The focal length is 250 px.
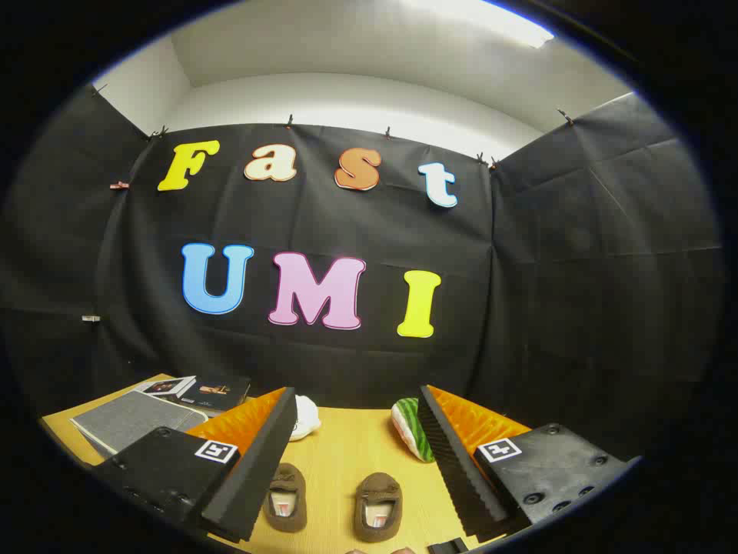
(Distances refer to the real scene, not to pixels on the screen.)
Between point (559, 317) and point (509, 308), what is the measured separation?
26.2cm

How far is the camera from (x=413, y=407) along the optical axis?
585mm

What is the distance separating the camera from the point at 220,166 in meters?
0.91

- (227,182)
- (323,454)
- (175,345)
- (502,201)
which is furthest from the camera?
(502,201)

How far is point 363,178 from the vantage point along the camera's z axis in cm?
102.3

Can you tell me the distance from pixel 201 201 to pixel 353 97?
1.09 meters

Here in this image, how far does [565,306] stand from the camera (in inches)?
26.19

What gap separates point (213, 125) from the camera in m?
0.92

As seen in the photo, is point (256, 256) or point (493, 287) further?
point (493, 287)

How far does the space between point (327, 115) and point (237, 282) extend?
3.549ft

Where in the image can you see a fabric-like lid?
[129,419]

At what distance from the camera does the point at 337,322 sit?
37.40 inches

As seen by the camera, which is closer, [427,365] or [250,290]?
[250,290]

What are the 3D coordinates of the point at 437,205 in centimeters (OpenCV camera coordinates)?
(31.2, -37.1, 107.4)

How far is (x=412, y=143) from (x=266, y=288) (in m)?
1.04

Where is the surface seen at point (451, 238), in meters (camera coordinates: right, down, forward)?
(0.370, -0.201, 1.077)

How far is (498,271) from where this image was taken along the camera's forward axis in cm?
102.9

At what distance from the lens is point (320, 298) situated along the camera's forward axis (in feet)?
3.10
